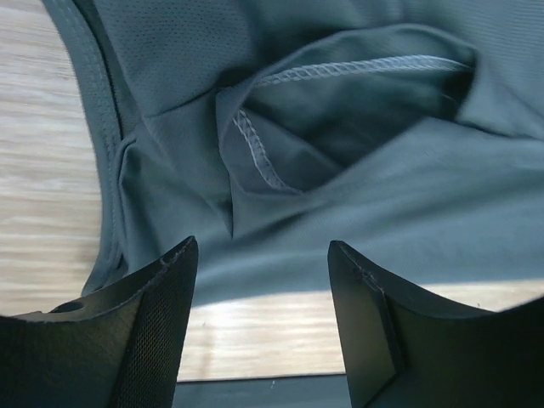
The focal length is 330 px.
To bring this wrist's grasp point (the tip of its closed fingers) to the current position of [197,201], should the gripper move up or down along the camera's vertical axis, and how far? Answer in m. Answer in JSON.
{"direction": "up", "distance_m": 0.021}

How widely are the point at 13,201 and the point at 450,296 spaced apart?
28.4 centimetres

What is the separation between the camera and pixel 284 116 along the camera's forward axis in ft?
0.508

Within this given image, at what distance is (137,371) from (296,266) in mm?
135

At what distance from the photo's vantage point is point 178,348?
0.118 meters

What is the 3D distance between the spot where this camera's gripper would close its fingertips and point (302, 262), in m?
0.060

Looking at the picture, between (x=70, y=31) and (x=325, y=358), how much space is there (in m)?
0.266

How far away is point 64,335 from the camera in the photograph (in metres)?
0.049

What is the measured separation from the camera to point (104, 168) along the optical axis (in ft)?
0.510

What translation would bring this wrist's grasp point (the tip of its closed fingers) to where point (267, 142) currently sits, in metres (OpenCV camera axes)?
(0.001, -0.048, 0.005)

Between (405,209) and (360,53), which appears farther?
(405,209)

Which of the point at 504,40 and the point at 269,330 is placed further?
the point at 269,330

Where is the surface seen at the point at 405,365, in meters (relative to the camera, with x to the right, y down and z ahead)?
(0.028, 0.034, 0.071)

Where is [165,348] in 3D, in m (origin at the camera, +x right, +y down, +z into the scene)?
(-0.033, 0.044, 0.101)

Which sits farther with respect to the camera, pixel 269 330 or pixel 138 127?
pixel 269 330

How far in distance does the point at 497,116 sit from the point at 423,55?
0.053m

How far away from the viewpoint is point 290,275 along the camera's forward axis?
0.208m

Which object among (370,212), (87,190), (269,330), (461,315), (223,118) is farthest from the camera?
(269,330)

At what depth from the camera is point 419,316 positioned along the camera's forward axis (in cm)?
6.5

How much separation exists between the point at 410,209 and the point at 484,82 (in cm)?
7.4

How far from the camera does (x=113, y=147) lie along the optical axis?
0.496ft

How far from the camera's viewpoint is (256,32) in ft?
0.438

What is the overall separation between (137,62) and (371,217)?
140 mm

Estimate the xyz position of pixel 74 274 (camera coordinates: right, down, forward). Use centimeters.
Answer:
(-11.2, 3.9, 18.6)

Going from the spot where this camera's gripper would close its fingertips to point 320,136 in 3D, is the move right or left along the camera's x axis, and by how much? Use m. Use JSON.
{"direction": "right", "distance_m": 0.027}

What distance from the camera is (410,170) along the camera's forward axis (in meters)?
0.167

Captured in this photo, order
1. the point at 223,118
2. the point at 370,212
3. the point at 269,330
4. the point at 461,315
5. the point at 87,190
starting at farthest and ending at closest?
the point at 269,330 → the point at 370,212 → the point at 87,190 → the point at 223,118 → the point at 461,315
